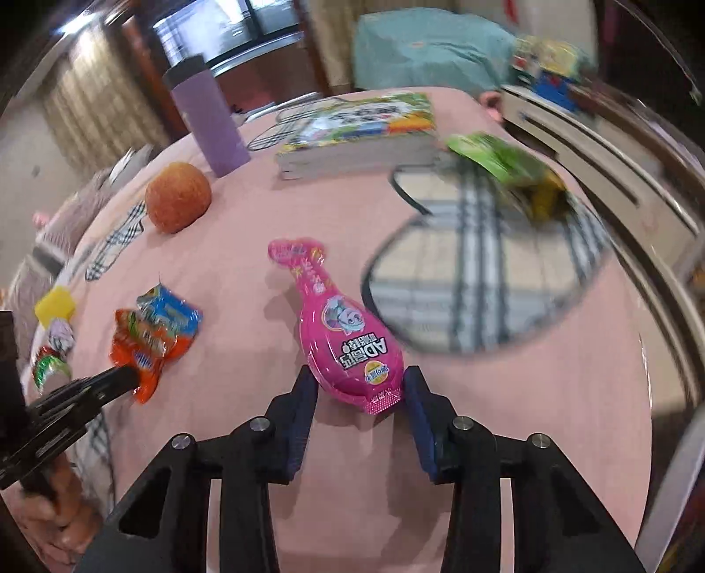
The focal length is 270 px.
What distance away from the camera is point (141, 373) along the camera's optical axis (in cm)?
14.2

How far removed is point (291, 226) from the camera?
206 mm

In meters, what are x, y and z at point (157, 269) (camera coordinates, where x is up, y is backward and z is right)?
(0.036, -0.232, -0.216)

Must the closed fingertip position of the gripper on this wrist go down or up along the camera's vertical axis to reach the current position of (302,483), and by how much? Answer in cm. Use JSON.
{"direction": "down", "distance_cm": 4.6}

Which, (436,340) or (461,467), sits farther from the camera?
(436,340)

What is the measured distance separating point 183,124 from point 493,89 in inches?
94.27

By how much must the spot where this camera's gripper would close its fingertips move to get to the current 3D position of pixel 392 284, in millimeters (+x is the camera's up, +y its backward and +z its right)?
(47, -23, 18)

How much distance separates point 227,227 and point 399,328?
0.639ft

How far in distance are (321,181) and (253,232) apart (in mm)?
79

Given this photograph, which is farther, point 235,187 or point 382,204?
point 235,187

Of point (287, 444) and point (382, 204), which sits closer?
point (287, 444)

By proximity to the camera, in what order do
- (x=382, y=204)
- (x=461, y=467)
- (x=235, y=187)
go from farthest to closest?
(x=235, y=187) → (x=382, y=204) → (x=461, y=467)

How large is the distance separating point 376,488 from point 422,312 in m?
0.089

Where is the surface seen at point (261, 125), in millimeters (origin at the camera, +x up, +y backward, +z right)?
(354, -433, -192)

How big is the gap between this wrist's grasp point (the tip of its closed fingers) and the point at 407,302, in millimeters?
47

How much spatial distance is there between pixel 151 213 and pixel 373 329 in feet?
1.031

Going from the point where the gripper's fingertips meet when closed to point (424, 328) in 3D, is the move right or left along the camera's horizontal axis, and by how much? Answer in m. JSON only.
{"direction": "right", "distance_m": 0.032}

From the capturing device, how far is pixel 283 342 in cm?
14.7

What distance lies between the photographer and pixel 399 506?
89mm

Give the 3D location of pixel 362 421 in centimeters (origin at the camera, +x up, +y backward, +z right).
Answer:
(-5.3, -11.4, 0.2)

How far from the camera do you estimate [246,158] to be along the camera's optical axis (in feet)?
1.078

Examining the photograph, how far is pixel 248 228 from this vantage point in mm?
222

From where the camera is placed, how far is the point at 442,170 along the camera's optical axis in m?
0.202

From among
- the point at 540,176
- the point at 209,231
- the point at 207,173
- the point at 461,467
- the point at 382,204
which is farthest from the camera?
the point at 207,173

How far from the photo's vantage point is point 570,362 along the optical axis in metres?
0.101

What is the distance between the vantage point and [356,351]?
113 mm

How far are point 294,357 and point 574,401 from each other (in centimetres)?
14.5
